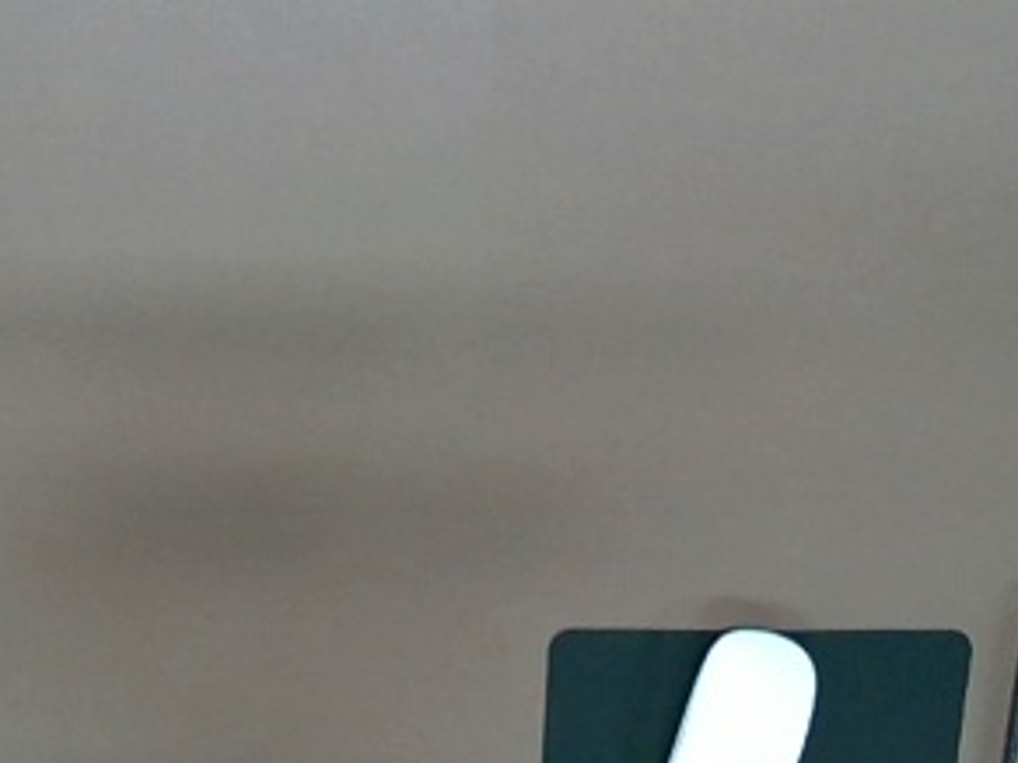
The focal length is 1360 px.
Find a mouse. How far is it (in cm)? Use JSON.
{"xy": [750, 712], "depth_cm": 64.5}
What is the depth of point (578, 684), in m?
0.652
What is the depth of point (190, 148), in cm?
59.5
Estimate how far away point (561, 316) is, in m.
0.616
